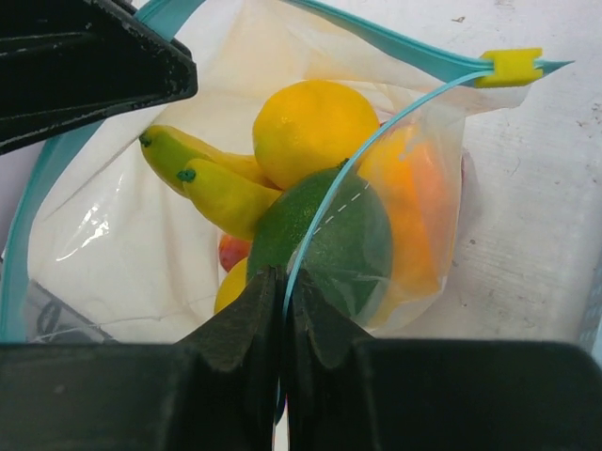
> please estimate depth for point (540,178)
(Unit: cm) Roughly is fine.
I'd estimate 32 centimetres.
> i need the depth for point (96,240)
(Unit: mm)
Depth: 450 millimetres.
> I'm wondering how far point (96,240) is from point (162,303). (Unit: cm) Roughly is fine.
It comes to 11 centimetres.
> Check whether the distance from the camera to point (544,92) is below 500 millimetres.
yes
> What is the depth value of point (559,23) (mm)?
Approximately 345 millimetres.
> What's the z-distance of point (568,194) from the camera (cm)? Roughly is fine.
It's about 31 centimetres away.
